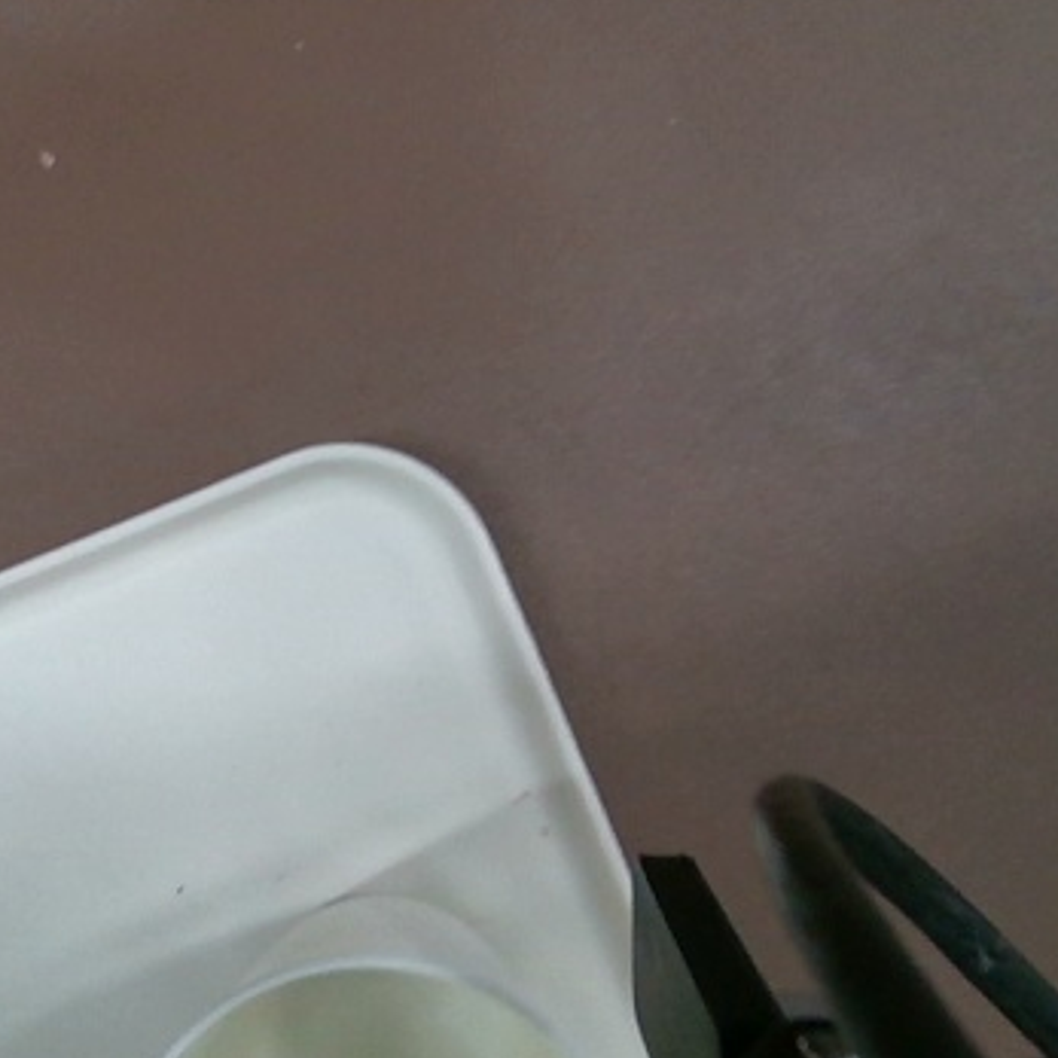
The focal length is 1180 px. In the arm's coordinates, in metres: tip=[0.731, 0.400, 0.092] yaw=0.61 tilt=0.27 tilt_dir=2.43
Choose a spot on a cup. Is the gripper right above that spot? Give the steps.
Cup: pixel (376, 1050)
Going straight down, the gripper lands at: (335, 789)
Error right in the image ≈ 0.008 m
Error up in the image ≈ -0.052 m
Image right, in the arm's axes = (cos(yaw), sin(yaw)) = (cos(0.61), sin(0.61)) = (0.820, 0.573)
Image up, in the arm's axes = (-sin(yaw), cos(yaw)) = (-0.573, 0.820)
Move = error right × image right + error up × image up = 0.008 × (0.820, 0.573) + (-0.052) × (-0.573, 0.820) = (0.036, -0.038) m
Target = tip + move = (0.731, 0.400) + (0.036, -0.038) = (0.767, 0.362) m
Length of the move = √(0.036² + (-0.038)²) = 0.052 m
Lined up (within 0.02 m)? 0.052 ≥ 0.02, so no
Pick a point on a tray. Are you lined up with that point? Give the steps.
Tray: pixel (263, 702)
Going straight down, the gripper lands at: (335, 789)
Error right in the image ≈ -0.015 m
Error up in the image ≈ 0.018 m
Image right, in the arm's axes = (cos(yaw), sin(yaw)) = (cos(0.61), sin(0.61)) = (0.820, 0.573)
Image up, in the arm's axes = (-sin(yaw), cos(yaw)) = (-0.573, 0.820)
Move = error right × image right + error up × image up = -0.015 × (0.820, 0.573) + 0.018 × (-0.573, 0.820) = (-0.023, 0.006) m
Target = tip + move = (0.731, 0.400) + (-0.023, 0.006) = (0.708, 0.406) m
Length of the move = √((-0.023)² + 0.006²) = 0.024 m
Lined up (within 0.02 m)? 0.024 ≥ 0.02, so no
